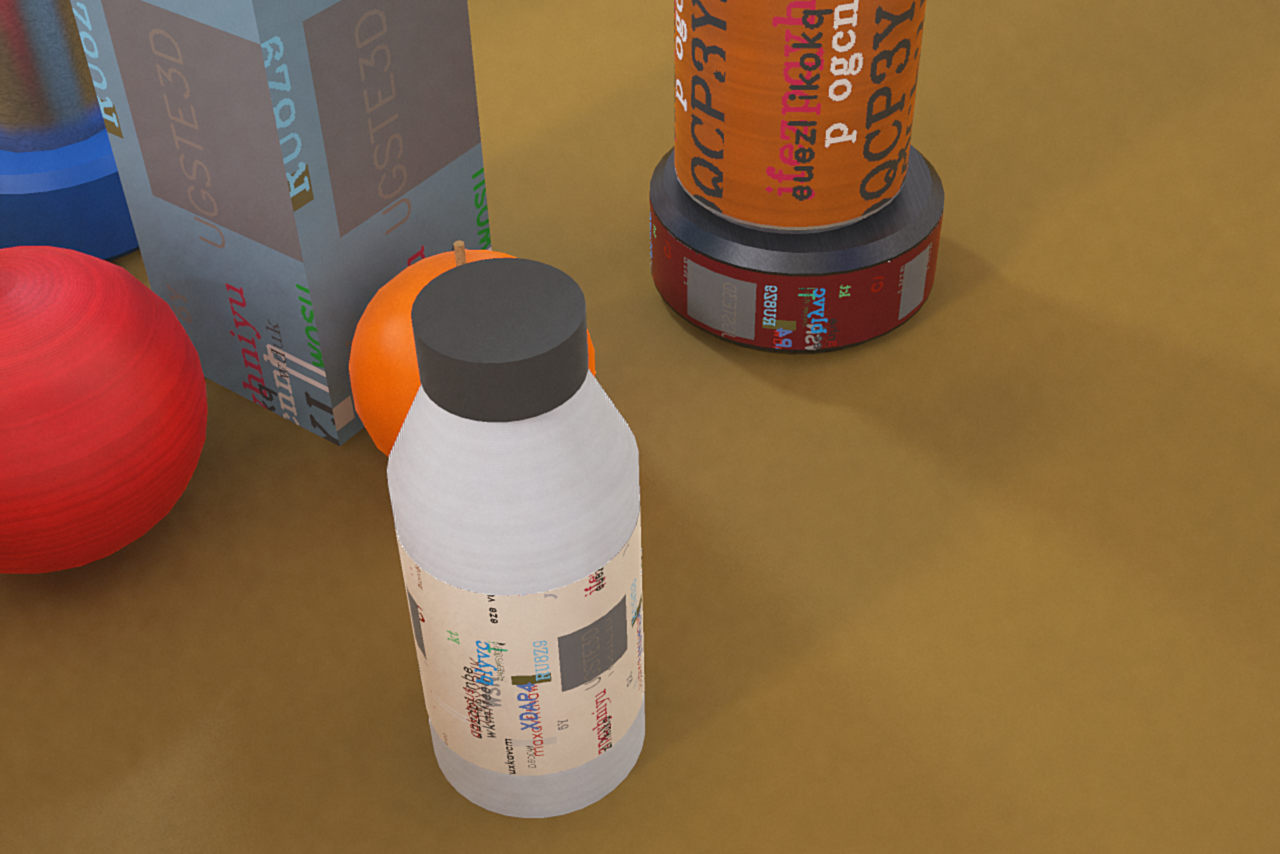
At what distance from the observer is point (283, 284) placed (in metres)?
0.383

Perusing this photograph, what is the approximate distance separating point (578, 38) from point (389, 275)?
215 millimetres

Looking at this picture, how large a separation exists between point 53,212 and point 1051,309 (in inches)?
11.65

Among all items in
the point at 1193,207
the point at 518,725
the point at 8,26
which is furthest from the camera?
the point at 1193,207

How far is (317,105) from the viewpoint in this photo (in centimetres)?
35.6

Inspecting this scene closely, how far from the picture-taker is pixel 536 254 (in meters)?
0.478

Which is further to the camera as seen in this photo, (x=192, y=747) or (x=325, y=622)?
(x=325, y=622)

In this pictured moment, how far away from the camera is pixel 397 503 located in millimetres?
280

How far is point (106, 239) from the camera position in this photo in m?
0.470

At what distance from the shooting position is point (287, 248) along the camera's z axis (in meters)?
0.373

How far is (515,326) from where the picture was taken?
261mm

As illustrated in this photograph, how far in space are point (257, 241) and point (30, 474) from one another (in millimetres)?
81

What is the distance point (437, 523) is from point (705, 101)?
17.5 cm

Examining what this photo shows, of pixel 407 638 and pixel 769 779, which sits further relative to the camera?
pixel 407 638

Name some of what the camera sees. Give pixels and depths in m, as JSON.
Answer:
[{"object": "bottle", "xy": [520, 543], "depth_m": 0.271}]

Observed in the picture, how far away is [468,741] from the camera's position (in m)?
0.312

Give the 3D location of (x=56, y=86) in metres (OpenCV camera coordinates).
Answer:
(-0.171, -0.100, 0.452)

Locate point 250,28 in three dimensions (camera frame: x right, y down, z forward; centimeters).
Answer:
(-8.4, -8.6, 33.3)
